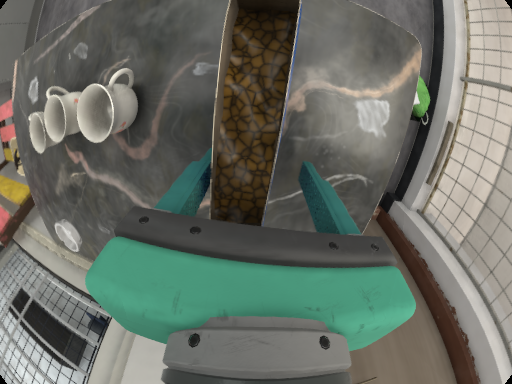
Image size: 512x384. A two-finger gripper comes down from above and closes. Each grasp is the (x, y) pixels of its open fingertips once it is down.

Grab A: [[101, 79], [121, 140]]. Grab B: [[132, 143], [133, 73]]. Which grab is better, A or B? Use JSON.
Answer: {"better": "A", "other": "finger_hits_object"}

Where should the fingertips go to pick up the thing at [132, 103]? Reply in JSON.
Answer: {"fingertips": [[109, 74], [114, 143]]}

